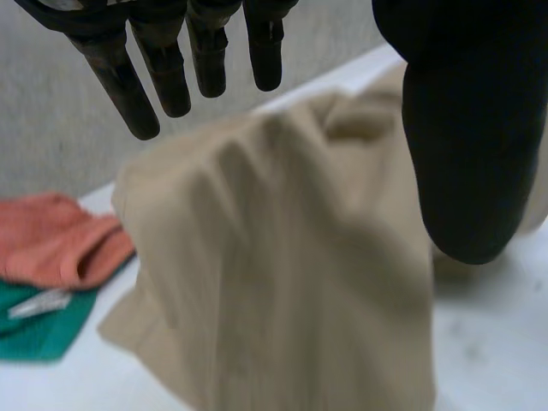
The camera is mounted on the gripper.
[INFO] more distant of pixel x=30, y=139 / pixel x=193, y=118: Pixel x=193, y=118.
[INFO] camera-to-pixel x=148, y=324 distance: 27 centimetres.
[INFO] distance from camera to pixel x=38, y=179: 63 centimetres.
